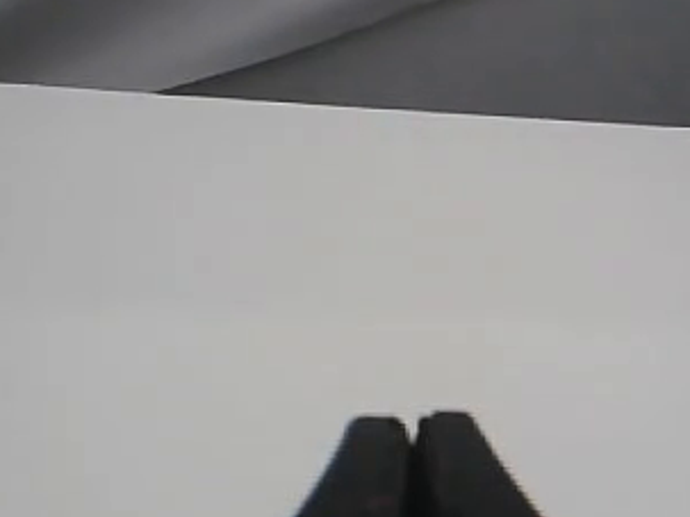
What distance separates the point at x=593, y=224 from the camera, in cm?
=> 56.7
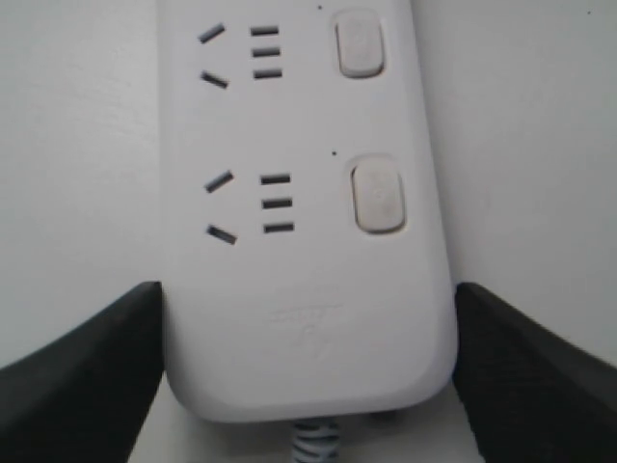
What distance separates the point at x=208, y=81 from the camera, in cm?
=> 11.9
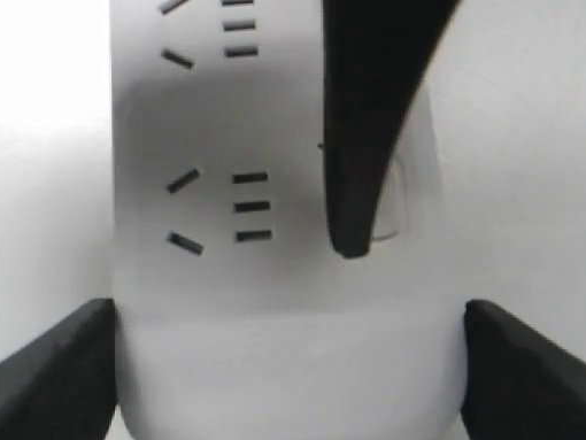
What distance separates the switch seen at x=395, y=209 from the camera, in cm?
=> 11.4
